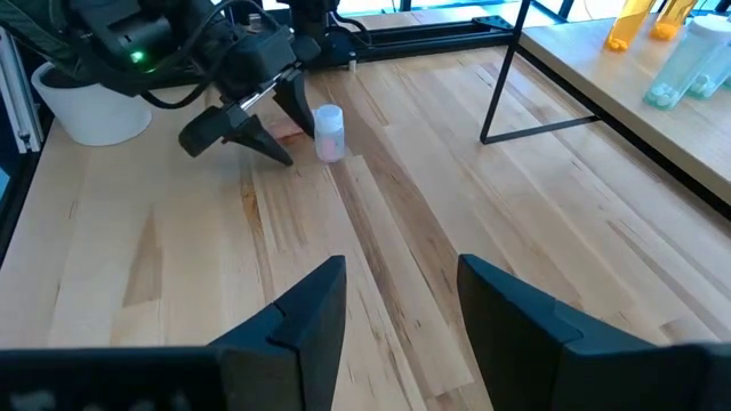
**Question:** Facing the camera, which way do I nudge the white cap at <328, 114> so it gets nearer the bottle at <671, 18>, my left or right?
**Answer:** left

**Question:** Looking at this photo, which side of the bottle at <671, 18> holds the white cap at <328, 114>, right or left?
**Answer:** left

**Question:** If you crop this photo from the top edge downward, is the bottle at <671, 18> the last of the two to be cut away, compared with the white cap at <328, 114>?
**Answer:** no

